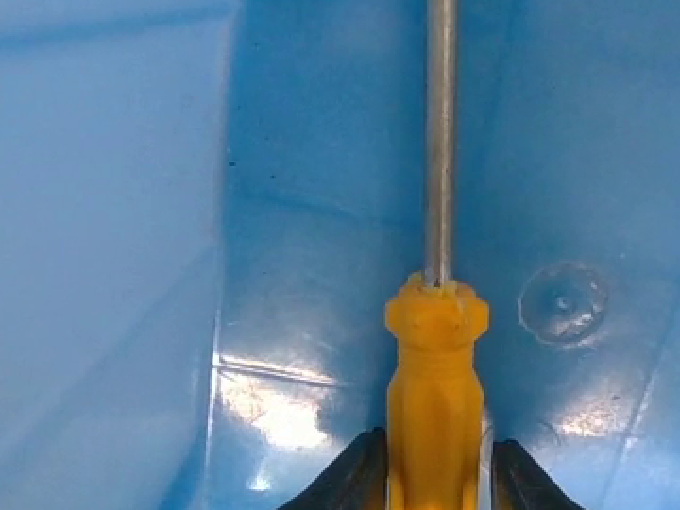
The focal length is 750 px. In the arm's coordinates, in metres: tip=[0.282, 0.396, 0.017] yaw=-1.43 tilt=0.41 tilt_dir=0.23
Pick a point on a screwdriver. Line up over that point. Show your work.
Screwdriver: pixel (437, 380)
Going straight down, the gripper lands at: (437, 453)
Error right in the image ≈ 0.001 m
Error up in the image ≈ 0.023 m
Image right, in the arm's axes = (cos(yaw), sin(yaw)) = (cos(-1.43), sin(-1.43)) = (0.140, -0.990)
Image up, in the arm's axes = (-sin(yaw), cos(yaw)) = (0.990, 0.140)
Move = error right × image right + error up × image up = 0.001 × (0.140, -0.990) + 0.023 × (0.990, 0.140) = (0.023, 0.002) m
Goal = tip + move = (0.282, 0.396) + (0.023, 0.002) = (0.305, 0.398) m
Distance to move = √(0.023² + 0.002²) = 0.023 m
Already lined up (within 0.02 m)? 0.023 ≥ 0.02, so no
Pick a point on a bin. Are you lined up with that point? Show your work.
Bin: pixel (27, 191)
Going straight down, the gripper lands at: (437, 453)
Error right in the image ≈ -0.072 m
Error up in the image ≈ 0.052 m
Image right, in the arm's axes = (cos(yaw), sin(yaw)) = (cos(-1.43), sin(-1.43)) = (0.140, -0.990)
Image up, in the arm's axes = (-sin(yaw), cos(yaw)) = (0.990, 0.140)
Move = error right × image right + error up × image up = -0.072 × (0.140, -0.990) + 0.052 × (0.990, 0.140) = (0.041, 0.079) m
Goal = tip + move = (0.282, 0.396) + (0.041, 0.079) = (0.323, 0.475) m
Distance to move = √(0.041² + 0.079²) = 0.089 m
Lined up (within 0.02 m)? 0.089 ≥ 0.02, so no
